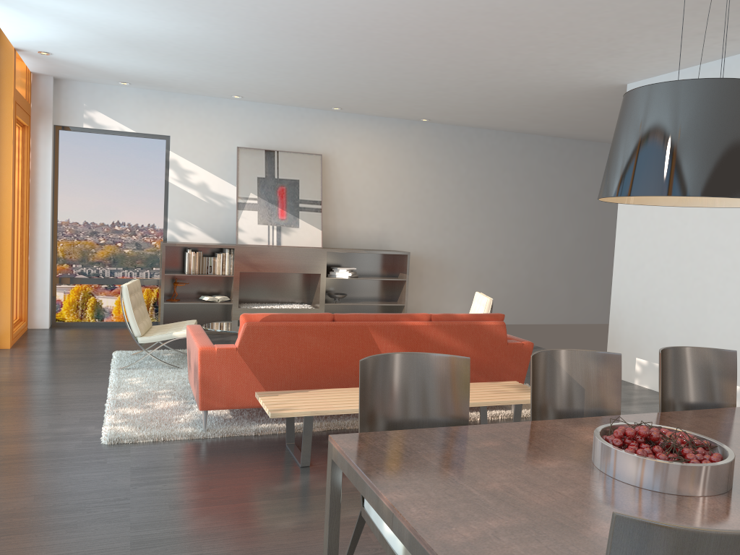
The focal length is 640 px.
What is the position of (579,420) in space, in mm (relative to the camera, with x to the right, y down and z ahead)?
(873, 620, 2666)

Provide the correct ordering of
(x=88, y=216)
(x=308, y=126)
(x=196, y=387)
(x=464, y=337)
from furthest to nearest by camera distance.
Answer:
(x=308, y=126)
(x=88, y=216)
(x=464, y=337)
(x=196, y=387)

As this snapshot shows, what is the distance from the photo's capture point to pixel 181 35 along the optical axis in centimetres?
586

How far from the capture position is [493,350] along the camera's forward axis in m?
4.97

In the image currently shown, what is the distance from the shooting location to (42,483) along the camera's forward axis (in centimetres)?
347

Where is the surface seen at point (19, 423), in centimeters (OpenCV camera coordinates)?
(-243, 105, 444)

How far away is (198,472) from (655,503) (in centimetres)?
266

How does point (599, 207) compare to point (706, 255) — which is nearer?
point (706, 255)

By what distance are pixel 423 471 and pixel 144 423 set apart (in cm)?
304

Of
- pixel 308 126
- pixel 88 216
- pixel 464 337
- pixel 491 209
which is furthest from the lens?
pixel 491 209

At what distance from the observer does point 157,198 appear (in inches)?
341

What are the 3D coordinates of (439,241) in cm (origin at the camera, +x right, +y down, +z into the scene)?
(110, -48, 1009)

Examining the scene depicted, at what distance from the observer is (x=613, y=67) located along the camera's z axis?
20.4ft

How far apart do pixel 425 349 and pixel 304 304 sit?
4.16 m

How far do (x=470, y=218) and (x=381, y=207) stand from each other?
152 centimetres

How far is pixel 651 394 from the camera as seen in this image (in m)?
6.21

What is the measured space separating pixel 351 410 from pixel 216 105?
607 cm

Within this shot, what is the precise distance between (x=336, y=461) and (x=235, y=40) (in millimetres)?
4786

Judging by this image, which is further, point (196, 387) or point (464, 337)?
point (464, 337)

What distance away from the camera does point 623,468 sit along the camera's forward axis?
201cm

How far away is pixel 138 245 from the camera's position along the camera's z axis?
339 inches

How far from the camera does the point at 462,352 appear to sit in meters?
4.88

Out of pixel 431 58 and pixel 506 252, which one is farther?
pixel 506 252
